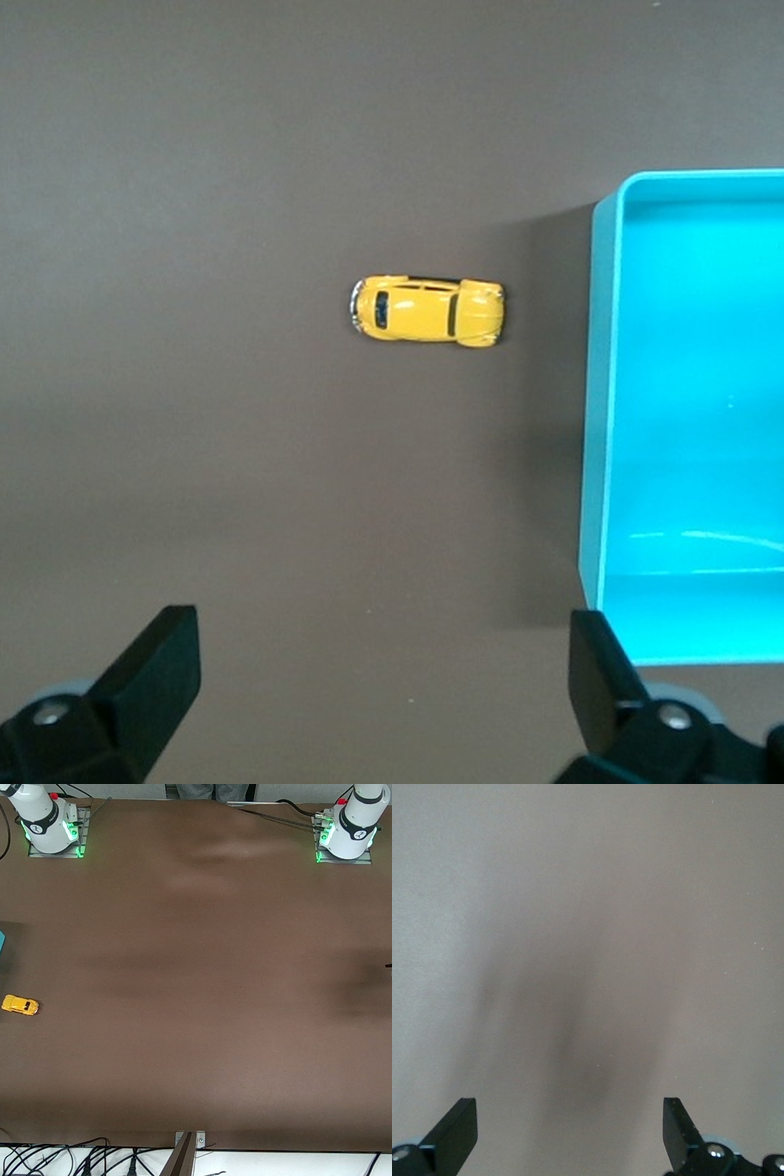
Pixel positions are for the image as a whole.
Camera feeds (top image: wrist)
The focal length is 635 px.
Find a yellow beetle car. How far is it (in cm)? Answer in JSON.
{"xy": [430, 310], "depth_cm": 44.2}
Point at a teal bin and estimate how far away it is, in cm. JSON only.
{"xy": [598, 409], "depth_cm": 42.7}
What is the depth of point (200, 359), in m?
0.483
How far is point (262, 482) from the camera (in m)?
0.506
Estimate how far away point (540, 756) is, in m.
0.566
